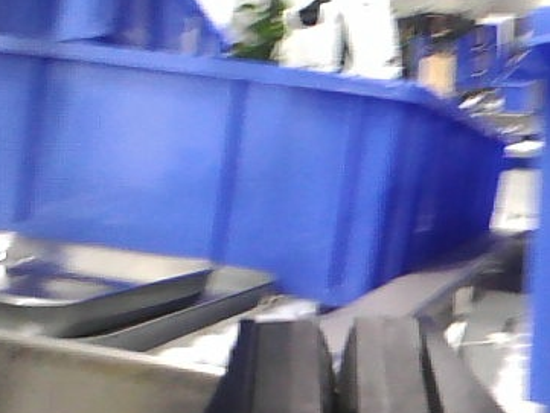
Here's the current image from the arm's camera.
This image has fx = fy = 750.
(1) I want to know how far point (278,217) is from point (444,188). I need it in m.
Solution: 0.200 metres.
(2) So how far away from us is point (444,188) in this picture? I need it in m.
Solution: 0.685 metres.
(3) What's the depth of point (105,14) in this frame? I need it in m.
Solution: 0.862 metres.
